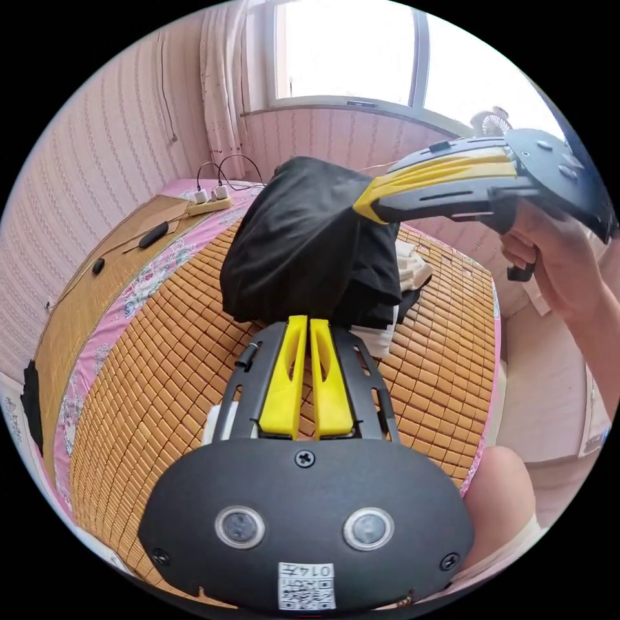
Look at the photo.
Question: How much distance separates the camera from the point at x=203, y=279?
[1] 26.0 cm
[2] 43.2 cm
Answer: [2]

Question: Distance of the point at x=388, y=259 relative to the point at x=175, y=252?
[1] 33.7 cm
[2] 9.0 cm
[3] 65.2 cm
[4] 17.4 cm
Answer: [3]

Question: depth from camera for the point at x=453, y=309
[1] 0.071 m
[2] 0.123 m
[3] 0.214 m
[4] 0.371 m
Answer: [4]

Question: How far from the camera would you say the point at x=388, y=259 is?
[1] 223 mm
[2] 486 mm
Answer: [1]

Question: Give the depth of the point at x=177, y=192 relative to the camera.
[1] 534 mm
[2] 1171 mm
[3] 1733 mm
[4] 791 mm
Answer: [4]

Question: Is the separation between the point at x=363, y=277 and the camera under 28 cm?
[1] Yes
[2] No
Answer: [1]

